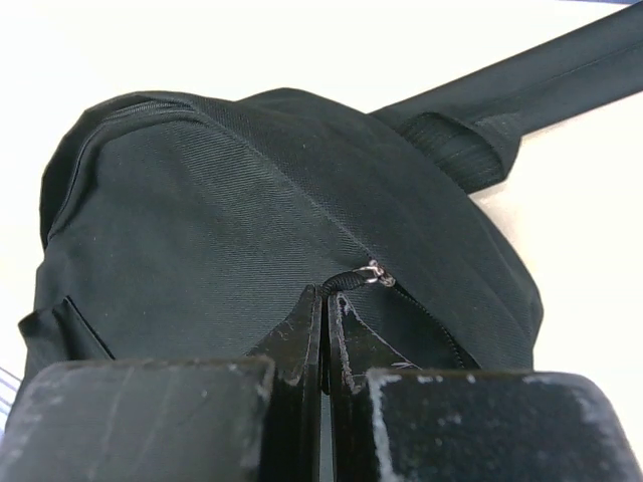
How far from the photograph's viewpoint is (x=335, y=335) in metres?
0.09

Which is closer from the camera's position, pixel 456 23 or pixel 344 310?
pixel 344 310

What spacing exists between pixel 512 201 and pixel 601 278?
2.95 inches

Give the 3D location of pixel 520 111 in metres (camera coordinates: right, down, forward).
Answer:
(0.124, -0.087, 0.253)

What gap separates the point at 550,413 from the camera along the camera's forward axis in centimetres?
3.1

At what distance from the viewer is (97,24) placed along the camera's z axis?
42.1cm

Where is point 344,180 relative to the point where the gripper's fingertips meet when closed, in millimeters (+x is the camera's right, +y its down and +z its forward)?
(7, -45, 11)

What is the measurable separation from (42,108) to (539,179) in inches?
21.58

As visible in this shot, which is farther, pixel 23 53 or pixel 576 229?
pixel 23 53

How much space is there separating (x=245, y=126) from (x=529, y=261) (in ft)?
0.70

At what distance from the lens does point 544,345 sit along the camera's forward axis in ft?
0.90

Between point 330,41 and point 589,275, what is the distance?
25.8 centimetres

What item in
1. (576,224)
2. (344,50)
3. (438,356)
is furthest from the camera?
(344,50)

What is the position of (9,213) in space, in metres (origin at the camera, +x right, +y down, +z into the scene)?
(-0.434, -0.046, 0.530)

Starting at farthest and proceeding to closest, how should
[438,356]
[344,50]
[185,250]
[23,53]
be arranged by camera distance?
[23,53] > [344,50] > [185,250] > [438,356]

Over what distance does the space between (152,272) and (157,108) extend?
94mm

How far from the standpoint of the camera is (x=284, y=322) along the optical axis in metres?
0.10

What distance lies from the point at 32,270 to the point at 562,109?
61.9 cm

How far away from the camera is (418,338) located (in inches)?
6.64

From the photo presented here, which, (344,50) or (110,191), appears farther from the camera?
(344,50)

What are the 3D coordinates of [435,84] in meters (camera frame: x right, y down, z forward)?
(0.077, -0.118, 0.286)

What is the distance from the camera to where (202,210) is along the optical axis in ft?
0.66

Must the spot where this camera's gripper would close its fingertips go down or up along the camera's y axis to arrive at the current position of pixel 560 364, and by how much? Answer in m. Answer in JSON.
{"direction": "down", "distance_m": 0.063}

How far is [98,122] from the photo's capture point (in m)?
0.21

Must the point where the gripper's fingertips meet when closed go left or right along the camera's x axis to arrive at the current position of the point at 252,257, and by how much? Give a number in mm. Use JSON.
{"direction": "left", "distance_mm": 37}

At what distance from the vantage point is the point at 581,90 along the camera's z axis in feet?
0.79

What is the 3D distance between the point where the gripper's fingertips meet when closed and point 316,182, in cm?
4.3
